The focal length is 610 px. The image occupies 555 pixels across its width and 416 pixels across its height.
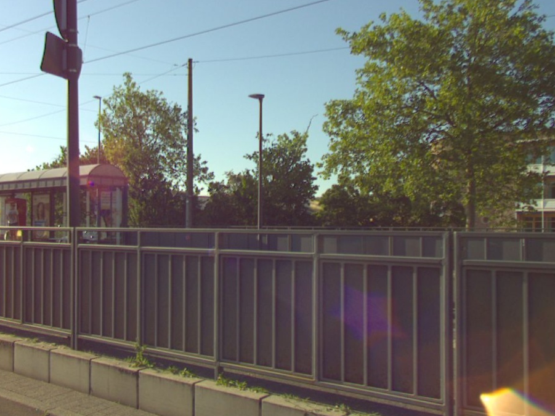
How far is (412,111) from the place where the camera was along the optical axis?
89.9 feet

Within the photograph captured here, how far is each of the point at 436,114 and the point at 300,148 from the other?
920 cm

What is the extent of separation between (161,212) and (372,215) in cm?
1297

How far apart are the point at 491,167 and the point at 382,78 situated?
7.69 meters

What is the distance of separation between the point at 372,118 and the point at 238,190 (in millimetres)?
12395

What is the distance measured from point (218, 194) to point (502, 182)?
15.8m

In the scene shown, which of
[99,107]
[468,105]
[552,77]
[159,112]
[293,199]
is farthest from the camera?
[99,107]

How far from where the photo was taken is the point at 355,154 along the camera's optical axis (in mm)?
30059

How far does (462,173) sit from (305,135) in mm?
8248

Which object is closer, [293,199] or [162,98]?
[293,199]

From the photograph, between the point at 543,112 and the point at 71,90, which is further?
the point at 543,112

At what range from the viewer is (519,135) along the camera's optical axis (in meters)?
30.7

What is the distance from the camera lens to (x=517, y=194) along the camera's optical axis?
32151mm

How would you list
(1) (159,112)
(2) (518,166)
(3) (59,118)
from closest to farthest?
1. (3) (59,118)
2. (2) (518,166)
3. (1) (159,112)

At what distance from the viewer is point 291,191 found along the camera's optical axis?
36404 millimetres

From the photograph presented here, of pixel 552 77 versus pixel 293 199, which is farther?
pixel 293 199

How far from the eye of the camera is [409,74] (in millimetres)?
26248

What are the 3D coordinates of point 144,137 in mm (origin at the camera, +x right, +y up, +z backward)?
(-9606, 4992, -43602)

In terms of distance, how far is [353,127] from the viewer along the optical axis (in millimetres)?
28508

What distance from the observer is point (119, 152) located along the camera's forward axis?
37.9 metres

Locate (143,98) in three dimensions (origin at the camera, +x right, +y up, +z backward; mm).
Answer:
(-9396, 7528, -42285)

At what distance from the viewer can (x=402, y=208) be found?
37150 millimetres

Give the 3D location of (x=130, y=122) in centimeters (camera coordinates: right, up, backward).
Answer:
(-951, 545, -3909)
